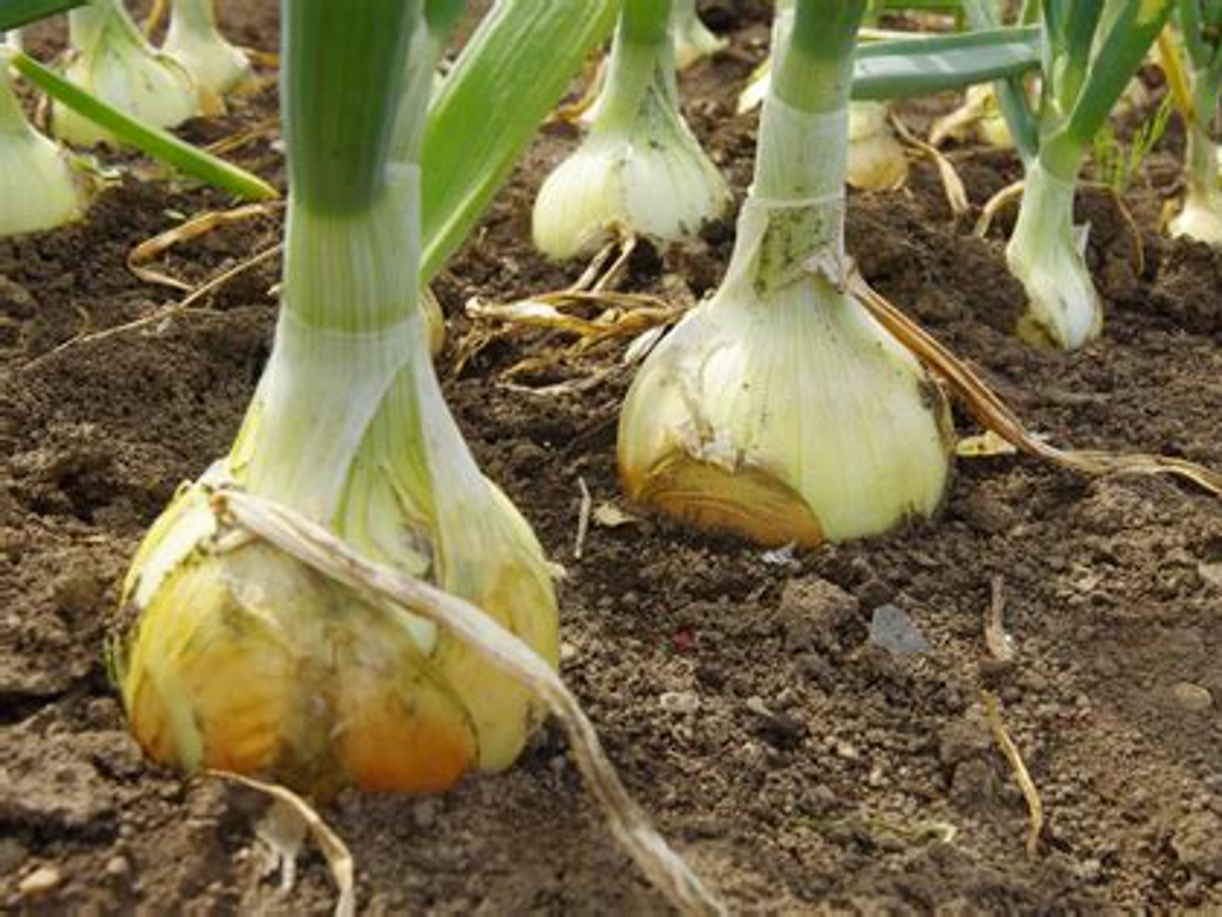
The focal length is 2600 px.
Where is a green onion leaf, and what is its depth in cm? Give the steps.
Location: (944, 62)
Edges: (853, 77), (1040, 48)
Span in the image = √((1040 − 853)² + (77 − 48)²) = 189 px
True span ≈ 8.5 cm
Depth = focal length × true span / span in the image = 2600 × 8.5 / 189 = 116.9 cm
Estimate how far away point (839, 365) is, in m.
1.02
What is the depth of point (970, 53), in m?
1.19
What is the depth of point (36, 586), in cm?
93.1
